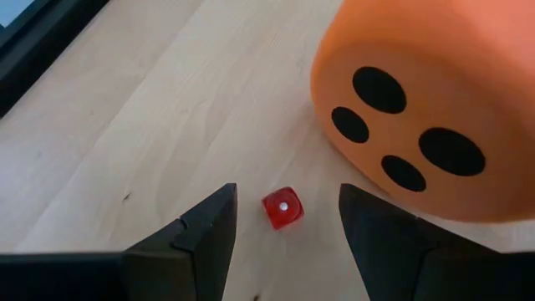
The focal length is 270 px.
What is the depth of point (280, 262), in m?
0.113
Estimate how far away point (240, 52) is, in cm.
14.4
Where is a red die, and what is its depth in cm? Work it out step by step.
Location: (282, 206)
Opposite edges: (275, 191), (290, 223)
Size in the image = √((290 - 275)² + (223 - 191)²) = 35 px
Actual size ≈ 1.4 cm
Distance from the camera = focal length · actual size / size in the image = 270 · 1.4 / 35 = 10.8 cm
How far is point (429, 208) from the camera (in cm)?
10.3
